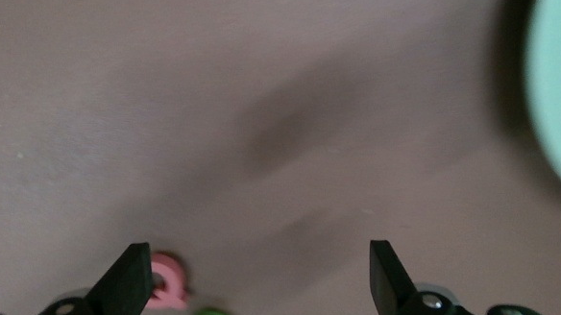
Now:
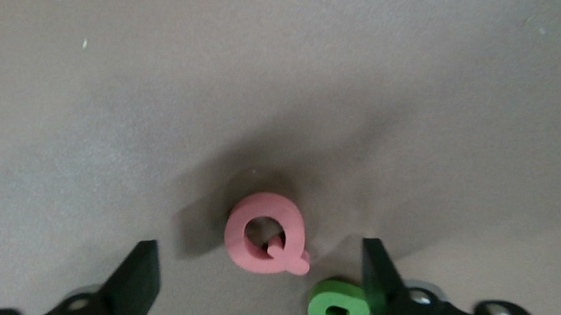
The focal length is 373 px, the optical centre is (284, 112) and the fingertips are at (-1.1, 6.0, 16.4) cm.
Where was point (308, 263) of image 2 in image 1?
[185, 301]
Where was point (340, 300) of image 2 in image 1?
out of view
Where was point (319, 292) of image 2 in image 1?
out of view
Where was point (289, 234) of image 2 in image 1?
[170, 283]
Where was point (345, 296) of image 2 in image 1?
out of view
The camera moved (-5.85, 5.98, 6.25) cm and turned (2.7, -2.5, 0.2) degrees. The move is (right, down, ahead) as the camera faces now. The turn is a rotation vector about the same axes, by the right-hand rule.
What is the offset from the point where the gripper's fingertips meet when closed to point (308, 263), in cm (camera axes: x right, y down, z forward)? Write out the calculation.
Match in image 1: (185, 301)
Lens distortion: small
Without the rotation = (185, 301) rotated by (-2.7, 2.5, -0.2) degrees = (201, 322)
Disparity in x = 201 - 308 = -107 px
Pixels from centre = 201 - 284 = -83 px
Depth = (focal length * move right - pixels from centre * move ahead) / disparity = (373 * (-5.85) - (-83) * 6.25) / (-107) = (-2182.05 - (-518.75)) / (-107) = -1663.3 / (-107) = 15.5 cm
Right of the camera = (x - centre x) * depth / focal length = (308 - 284) * 15.5 / 373 = 1.0 cm
Down from the camera = (y - centre y) * depth / focal length = (263 - 112) * 15.5 / 373 = 6.3 cm
From the fingertips = (right, down, depth) - fingertips = (1.0, 6.3, 15.5) - (-1.1, 6.0, 16.4) = (2.1, 0.3, -0.9) cm
Between the fingers? maybe
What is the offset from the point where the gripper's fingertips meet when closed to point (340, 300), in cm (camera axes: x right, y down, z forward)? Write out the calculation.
Match in image 1: out of view, so can't triangulate
Depth by eye: about 15.4 cm
Right of the camera = (x - centre x) * depth / focal length = (340 - 284) * 15.4 / 373 = 2.3 cm
Down from the camera = (y - centre y) * depth / focal length = (300 - 112) * 15.4 / 373 = 7.8 cm
From the fingertips = (right, down, depth) - fingertips = (2.3, 7.8, 15.4) - (-1.1, 6.0, 16.4) = (3.4, 1.8, -1.0) cm
Between the fingers? maybe
